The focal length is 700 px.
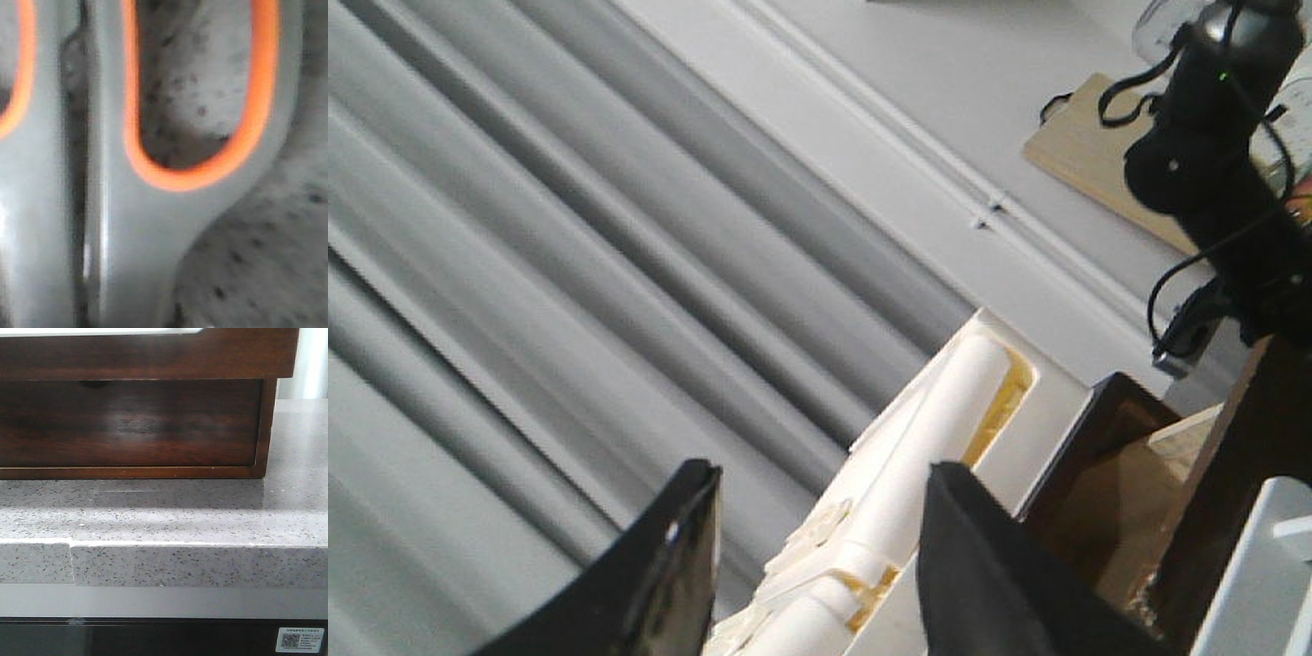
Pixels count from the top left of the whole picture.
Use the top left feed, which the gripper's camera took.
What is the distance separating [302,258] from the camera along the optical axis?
0.148 metres

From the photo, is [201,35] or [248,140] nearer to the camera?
[248,140]

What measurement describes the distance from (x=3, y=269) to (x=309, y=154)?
6.8cm

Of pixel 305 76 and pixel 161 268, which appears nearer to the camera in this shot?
pixel 161 268

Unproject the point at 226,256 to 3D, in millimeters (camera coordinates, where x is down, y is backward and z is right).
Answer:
(19, -146, 13)

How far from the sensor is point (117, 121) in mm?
111

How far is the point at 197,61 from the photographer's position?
13.9 cm

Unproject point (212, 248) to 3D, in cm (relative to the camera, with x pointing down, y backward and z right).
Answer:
(1.7, -14.5, 1.0)

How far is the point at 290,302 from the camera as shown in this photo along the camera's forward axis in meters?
0.148

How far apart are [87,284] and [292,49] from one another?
0.050 m

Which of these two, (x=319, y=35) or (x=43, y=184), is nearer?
(x=43, y=184)

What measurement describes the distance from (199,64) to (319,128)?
0.093 feet

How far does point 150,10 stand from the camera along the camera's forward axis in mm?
138

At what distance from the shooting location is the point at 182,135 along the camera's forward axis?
0.455 ft

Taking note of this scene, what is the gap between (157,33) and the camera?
0.138 metres

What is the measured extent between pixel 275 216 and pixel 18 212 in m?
0.058

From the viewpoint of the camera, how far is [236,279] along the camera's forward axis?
0.479 feet
